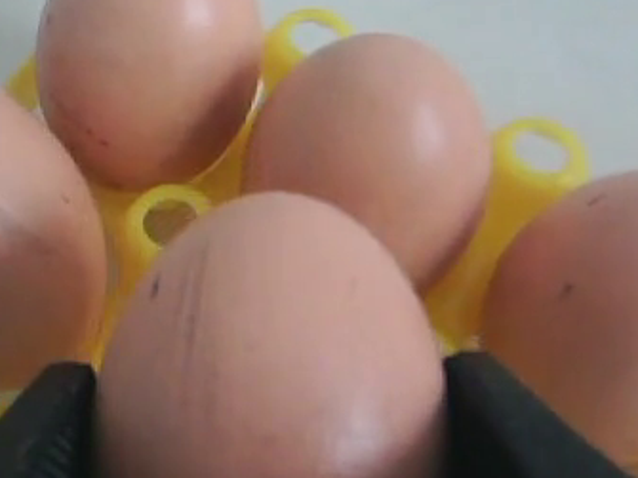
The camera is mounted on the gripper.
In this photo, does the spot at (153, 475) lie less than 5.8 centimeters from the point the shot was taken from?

No.

